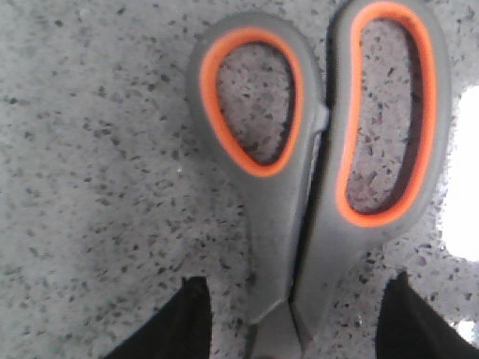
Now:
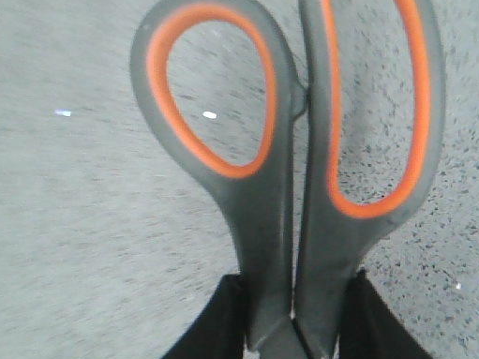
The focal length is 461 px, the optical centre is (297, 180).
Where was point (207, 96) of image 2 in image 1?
[50, 94]
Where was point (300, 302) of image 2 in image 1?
moved
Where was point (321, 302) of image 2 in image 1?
moved
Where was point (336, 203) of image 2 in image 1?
moved
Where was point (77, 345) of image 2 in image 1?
out of view
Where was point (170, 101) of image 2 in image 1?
moved
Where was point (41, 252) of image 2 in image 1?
out of view
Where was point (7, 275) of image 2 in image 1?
out of view
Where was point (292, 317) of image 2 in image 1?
moved
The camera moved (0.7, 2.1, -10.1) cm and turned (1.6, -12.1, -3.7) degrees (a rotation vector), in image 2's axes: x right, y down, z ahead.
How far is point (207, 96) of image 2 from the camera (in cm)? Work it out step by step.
In image 1: (50, 94)
Lens distortion: small
Without the rotation = (50, 94) rotated by (-1.6, 12.1, 3.7) degrees = (170, 102)
Parallax in x = 170 − 207 = -37 px
Pixels from centre = 170 − 297 = -127 px
Depth = (focal length × move right − pixels from centre × move ahead) ÷ parallax = (461 × 0.7 − (-127) × (-10.1)) ÷ (-37) = (322.7 − 1282.7) ÷ (-37) = -960 ÷ (-37) = 25.9 cm
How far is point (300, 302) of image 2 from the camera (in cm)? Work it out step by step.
In image 1: it moved, so can't triangulate
Depth by eye ≈ 11.3 cm
